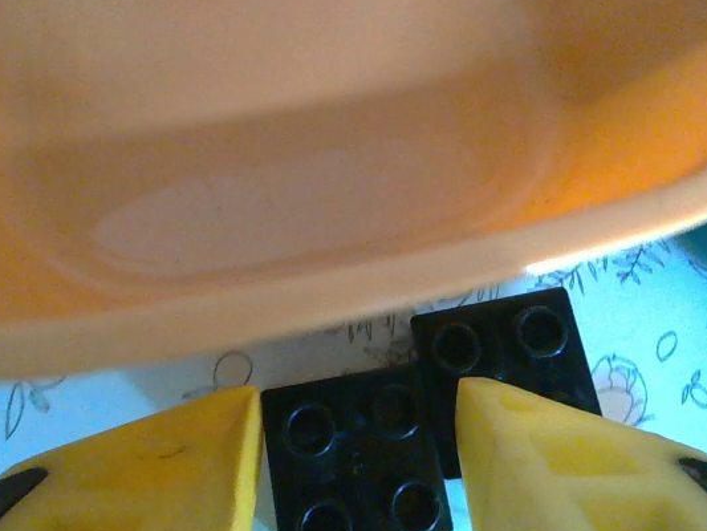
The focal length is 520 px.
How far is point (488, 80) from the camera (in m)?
0.138
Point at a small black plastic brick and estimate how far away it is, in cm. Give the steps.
Pixel: (349, 438)
Edges: (271, 477), (436, 448)
Size in the image = sqrt((436 - 271)^2 + (477 - 448)^2) = 168 px
Physical size ≈ 3.1 cm
Distance from the camera = focal length * physical size / size in the image = 520 * 3.1 / 168 = 9.6 cm
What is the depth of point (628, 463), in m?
0.064
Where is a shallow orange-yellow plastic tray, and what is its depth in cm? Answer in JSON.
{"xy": [320, 118], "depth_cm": 13.0}
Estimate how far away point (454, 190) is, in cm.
12.8
